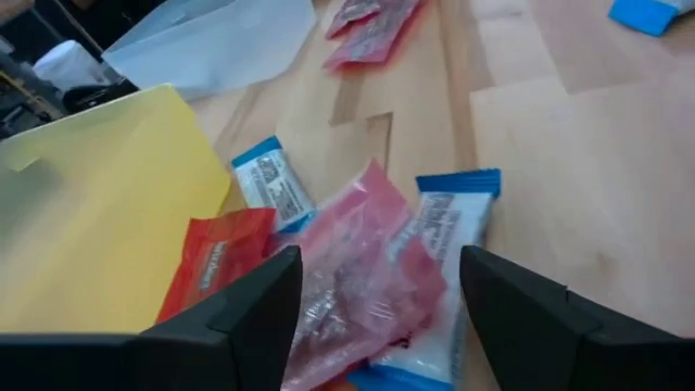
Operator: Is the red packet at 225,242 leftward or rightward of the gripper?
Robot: left
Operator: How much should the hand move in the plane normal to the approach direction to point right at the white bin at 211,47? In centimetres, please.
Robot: left 13.0, up 7.5
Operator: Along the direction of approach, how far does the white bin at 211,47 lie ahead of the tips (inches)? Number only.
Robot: 8.9
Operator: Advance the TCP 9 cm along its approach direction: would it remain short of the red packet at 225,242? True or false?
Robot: false
